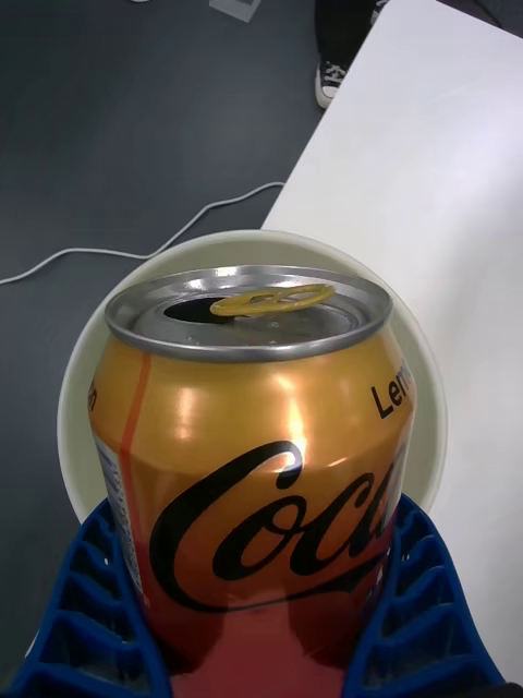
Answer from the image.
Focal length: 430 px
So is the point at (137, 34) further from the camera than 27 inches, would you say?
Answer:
Yes.
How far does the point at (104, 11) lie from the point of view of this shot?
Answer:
146.6 centimeters.
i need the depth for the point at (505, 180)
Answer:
48.8 centimeters.
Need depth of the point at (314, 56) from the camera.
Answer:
141.5 centimeters.
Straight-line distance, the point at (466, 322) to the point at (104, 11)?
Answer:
169.6 centimeters.
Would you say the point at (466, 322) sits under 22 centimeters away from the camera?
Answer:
No.
